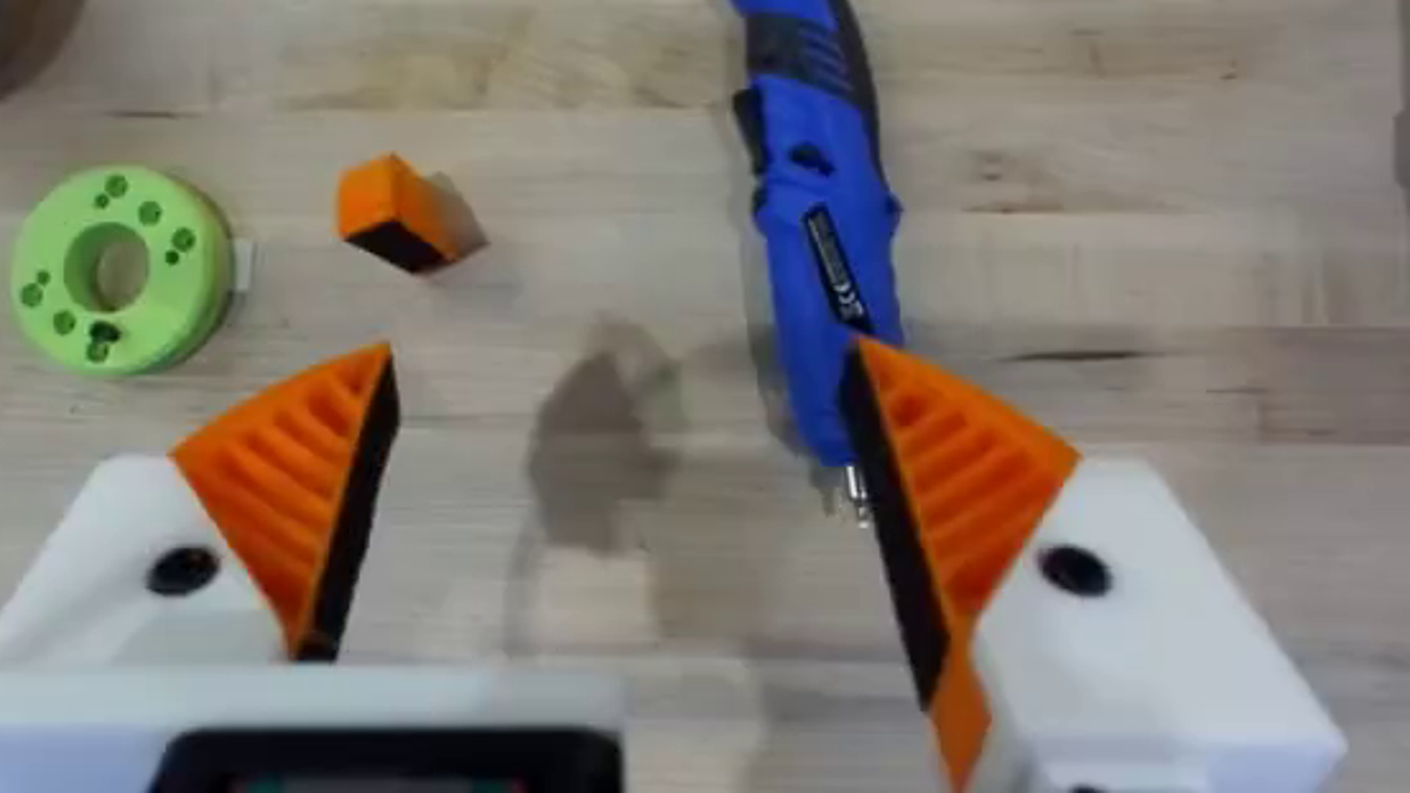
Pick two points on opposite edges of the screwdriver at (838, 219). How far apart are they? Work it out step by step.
Real size ≈ 5.5 cm
Edge pixels: (757, 234), (900, 209)
Size in the image = √((900 − 757)² + (234 − 209)²) = 145 px
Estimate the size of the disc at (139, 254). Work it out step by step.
Real size ≈ 9.1 cm
Edge pixels: (43, 351), (200, 195)
Size in the image = √((200 − 43)² + (351 − 195)²) = 221 px
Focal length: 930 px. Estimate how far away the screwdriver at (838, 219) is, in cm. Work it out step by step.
Distance from the camera = focal length × real size / size in the image = 930 × 5.5 / 145 = 35.3 cm
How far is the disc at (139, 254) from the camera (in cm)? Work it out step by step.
Distance from the camera = focal length × real size / size in the image = 930 × 9.1 / 221 = 38.3 cm
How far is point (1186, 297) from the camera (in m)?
0.38
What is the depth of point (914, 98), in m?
0.39
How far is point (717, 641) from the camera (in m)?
0.38
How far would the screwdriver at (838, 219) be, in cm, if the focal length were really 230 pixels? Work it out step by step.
Distance from the camera = focal length × real size / size in the image = 230 × 5.5 / 145 = 8.7 cm
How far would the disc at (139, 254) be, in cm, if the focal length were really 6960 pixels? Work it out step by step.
Distance from the camera = focal length × real size / size in the image = 6960 × 9.1 / 221 = 286.6 cm
